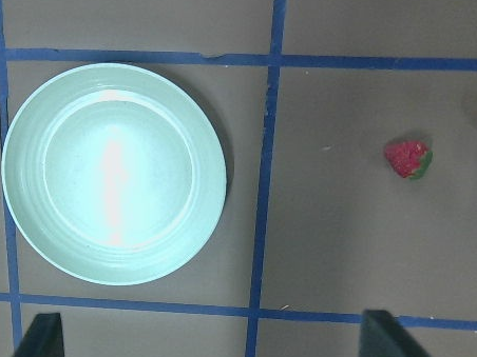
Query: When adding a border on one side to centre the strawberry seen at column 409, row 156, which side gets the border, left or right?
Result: right
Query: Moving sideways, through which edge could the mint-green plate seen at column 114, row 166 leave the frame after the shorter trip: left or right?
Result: left
